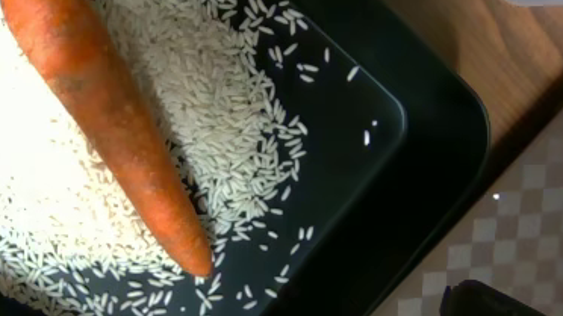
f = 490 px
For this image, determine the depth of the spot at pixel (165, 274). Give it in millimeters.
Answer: about 208 mm
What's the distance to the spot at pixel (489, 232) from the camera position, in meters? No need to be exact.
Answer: about 0.26 m
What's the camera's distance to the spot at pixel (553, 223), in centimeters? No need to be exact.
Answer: about 27 cm
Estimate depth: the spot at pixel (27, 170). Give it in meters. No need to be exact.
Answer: about 0.18 m
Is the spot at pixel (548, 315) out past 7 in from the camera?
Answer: yes
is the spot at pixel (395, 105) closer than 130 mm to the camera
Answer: no
